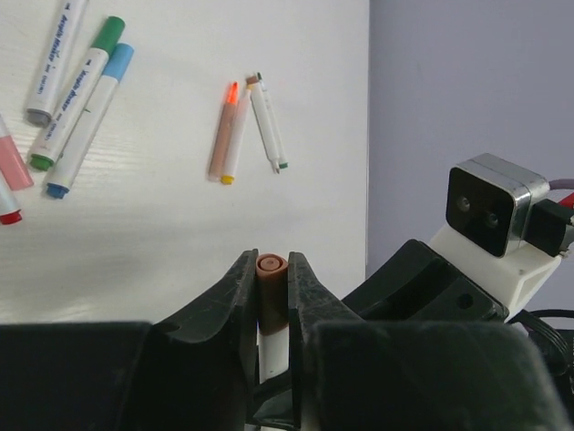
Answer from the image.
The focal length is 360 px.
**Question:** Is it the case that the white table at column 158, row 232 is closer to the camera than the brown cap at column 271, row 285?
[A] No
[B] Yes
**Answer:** [A]

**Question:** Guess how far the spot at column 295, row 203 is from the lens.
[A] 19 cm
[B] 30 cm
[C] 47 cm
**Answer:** [C]

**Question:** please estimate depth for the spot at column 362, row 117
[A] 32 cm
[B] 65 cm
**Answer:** [B]

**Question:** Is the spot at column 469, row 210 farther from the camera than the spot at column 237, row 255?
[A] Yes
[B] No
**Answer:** [B]

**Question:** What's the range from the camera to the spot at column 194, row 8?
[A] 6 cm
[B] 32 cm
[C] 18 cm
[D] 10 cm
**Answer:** [B]

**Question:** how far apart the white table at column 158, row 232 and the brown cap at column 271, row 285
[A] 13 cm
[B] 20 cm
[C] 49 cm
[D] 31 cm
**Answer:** [B]

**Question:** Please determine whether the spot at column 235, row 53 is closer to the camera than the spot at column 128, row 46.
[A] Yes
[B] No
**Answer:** [B]

